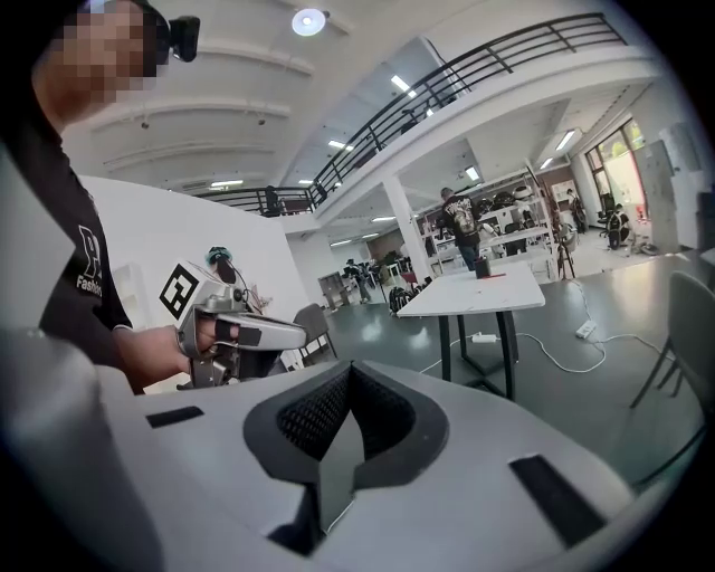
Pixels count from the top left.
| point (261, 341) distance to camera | 16 cm |
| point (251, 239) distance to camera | 196 cm |
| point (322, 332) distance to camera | 196 cm |
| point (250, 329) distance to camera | 16 cm |
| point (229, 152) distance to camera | 408 cm |
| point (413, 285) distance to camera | 283 cm |
